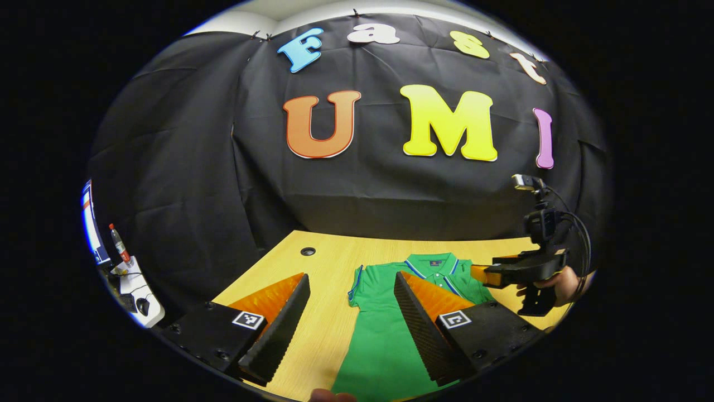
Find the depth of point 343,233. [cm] 67.4 cm
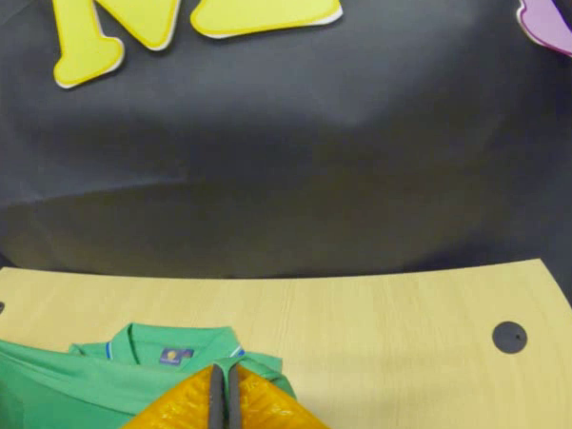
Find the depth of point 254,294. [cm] 41.0 cm
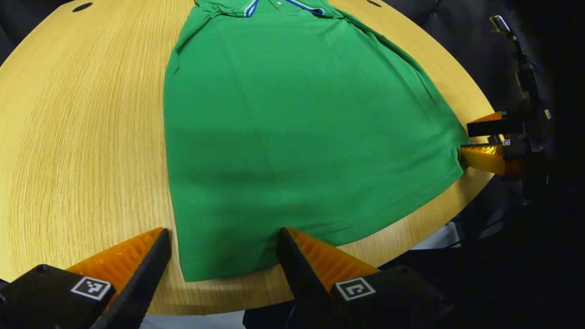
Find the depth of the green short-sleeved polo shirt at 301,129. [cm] 18.1 cm
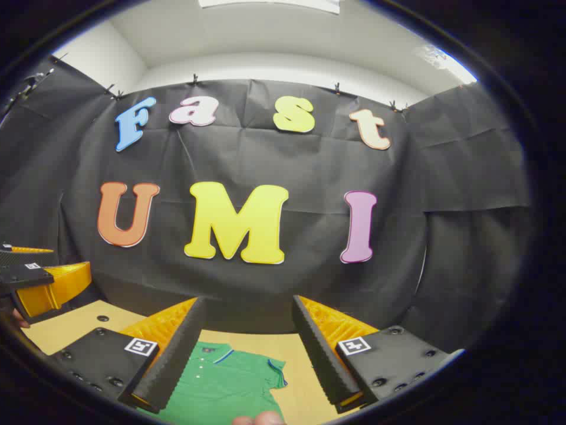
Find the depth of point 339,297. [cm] 66.8 cm
